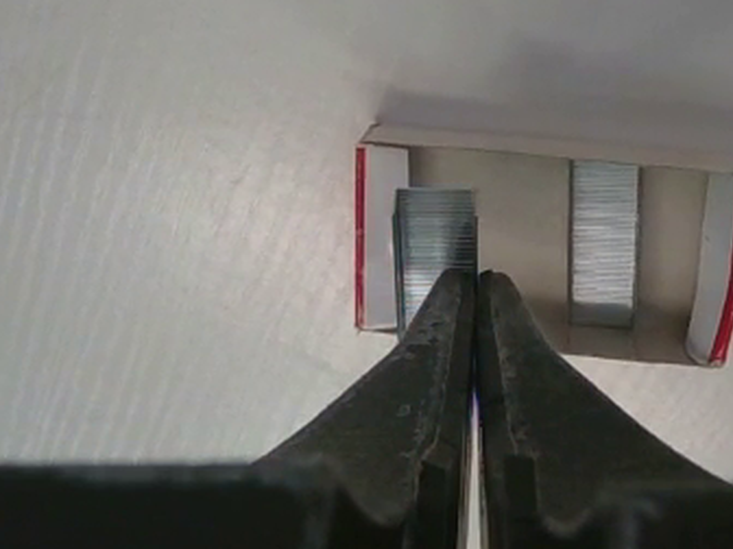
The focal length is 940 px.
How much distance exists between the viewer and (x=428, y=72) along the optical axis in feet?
0.535

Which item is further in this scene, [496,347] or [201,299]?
[201,299]

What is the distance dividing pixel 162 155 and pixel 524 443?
0.400 feet

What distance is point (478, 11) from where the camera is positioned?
0.156 metres

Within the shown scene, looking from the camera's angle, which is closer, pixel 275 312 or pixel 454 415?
pixel 454 415

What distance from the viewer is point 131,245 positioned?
19.6 centimetres

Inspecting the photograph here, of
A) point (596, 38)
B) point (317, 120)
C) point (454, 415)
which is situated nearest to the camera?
point (454, 415)

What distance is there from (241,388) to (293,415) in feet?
0.041

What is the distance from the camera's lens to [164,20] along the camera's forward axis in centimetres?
17.1

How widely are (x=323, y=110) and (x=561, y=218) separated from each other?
0.156 ft

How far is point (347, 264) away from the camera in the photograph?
0.186 metres

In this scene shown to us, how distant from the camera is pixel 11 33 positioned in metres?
0.181

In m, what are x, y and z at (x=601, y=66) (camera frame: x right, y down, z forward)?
(0.040, -0.036, 0.154)

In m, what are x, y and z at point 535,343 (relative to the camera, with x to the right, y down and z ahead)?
(0.020, 0.008, 0.108)

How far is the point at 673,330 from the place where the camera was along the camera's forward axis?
0.557 ft

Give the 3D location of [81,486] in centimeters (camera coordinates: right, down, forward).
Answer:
(-1.0, 0.7, 3.6)

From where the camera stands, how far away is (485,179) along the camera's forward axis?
16.7cm

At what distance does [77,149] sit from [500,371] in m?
0.119

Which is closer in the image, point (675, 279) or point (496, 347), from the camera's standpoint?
point (496, 347)

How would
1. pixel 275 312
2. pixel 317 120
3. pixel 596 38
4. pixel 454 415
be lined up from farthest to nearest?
1. pixel 275 312
2. pixel 317 120
3. pixel 596 38
4. pixel 454 415

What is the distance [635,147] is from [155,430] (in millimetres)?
123

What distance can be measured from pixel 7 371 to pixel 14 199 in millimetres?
43

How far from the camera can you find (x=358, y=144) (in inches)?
6.72
